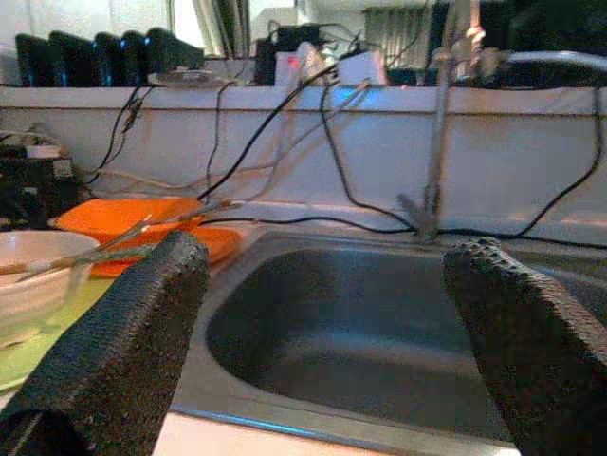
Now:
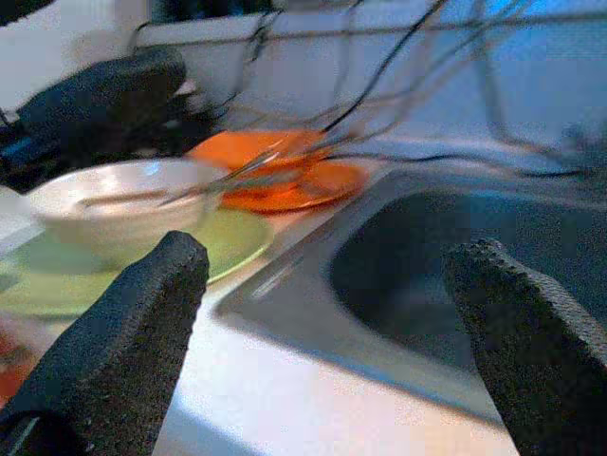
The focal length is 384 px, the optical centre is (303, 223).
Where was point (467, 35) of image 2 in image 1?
[320, 119]
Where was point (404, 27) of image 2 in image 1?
[268, 109]
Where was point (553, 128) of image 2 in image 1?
[389, 195]
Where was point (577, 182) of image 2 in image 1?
[410, 237]
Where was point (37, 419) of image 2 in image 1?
on the gripper
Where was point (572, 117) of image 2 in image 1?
[402, 186]
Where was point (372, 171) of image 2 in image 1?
[248, 233]
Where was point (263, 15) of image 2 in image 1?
[137, 88]
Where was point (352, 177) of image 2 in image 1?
[229, 239]
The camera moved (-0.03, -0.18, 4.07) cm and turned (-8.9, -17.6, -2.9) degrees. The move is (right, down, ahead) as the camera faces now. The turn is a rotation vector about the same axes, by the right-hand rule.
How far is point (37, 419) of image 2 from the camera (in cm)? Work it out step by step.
Same point in image 1: it moves with the camera, so can't triangulate
Depth ≈ 5.0 cm
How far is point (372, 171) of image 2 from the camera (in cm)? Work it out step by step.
Same point in image 1: (248, 233)
Lens distortion: small
Without the rotation = (248, 233) rotated by (8.9, 17.6, 2.9) degrees = (368, 173)
Shift in x = 368 - 372 = -4 px, too small to triangulate
Depth ≈ 56.2 cm
